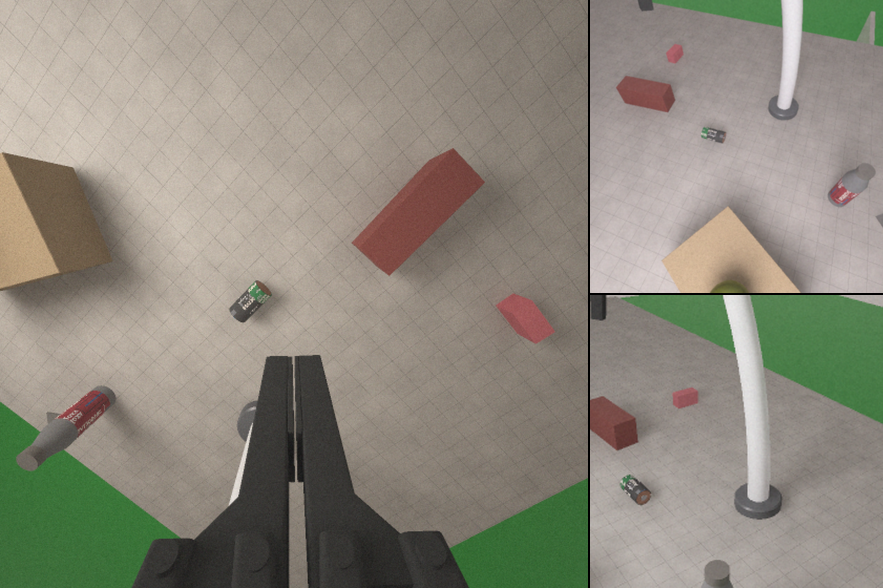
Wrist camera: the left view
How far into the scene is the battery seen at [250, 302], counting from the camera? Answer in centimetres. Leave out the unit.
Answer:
39.5
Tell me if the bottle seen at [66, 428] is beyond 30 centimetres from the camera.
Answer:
Yes.
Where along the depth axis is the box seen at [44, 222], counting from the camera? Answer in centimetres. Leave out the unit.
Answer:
33.1
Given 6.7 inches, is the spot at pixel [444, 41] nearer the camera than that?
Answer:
No.
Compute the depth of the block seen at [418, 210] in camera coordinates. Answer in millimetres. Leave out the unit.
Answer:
317
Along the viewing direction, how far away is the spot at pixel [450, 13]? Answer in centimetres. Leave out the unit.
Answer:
31.7
